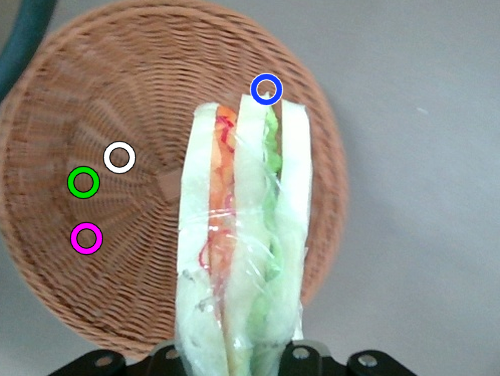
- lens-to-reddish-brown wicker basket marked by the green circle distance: 37.0 cm
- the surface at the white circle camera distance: 36.1 cm
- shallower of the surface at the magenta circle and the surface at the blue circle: The surface at the blue circle
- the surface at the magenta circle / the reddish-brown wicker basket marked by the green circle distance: 5.3 cm
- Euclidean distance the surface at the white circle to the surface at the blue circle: 14.7 cm
